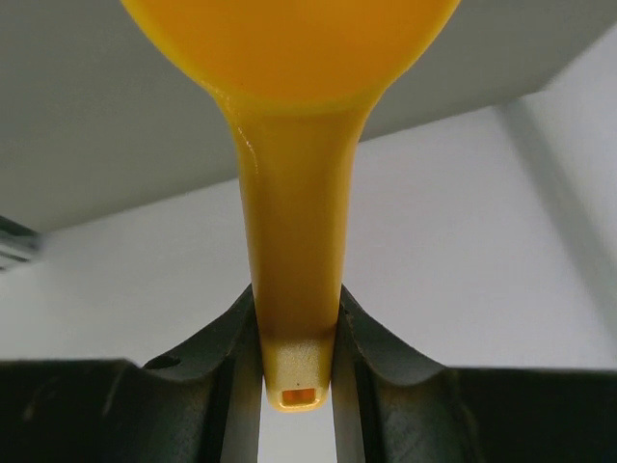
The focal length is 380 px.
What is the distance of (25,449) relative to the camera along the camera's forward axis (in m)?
0.029

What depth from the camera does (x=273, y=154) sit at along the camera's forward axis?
7.5cm

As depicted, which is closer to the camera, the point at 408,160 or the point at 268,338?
the point at 268,338

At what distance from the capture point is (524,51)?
0.424 metres

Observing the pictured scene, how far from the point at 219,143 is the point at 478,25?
0.269 m

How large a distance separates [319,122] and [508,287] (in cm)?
54.3

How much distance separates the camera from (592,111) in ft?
1.644

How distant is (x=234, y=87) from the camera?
65 millimetres

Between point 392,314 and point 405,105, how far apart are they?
0.872ft

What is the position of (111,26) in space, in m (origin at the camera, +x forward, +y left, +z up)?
(0.214, 0.113, 0.120)

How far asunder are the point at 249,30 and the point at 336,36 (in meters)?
0.015

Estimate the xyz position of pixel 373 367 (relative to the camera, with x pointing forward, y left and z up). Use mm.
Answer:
(67, -12, -24)

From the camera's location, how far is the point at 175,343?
18.42 inches

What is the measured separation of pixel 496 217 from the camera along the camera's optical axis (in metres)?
0.553

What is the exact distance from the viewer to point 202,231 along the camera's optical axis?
1.645 feet

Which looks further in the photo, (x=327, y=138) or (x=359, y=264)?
(x=359, y=264)
